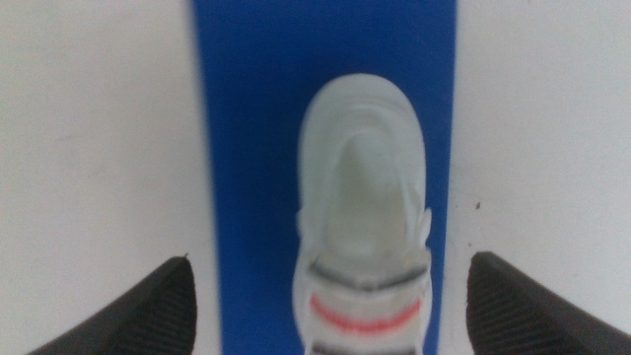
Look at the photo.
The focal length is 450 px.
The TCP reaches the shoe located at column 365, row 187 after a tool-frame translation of 1.4 centimetres right, 0.6 centimetres up and 5.3 centimetres forward.
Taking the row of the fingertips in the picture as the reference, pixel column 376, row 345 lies below it.
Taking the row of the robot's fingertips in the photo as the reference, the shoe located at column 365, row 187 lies above it.
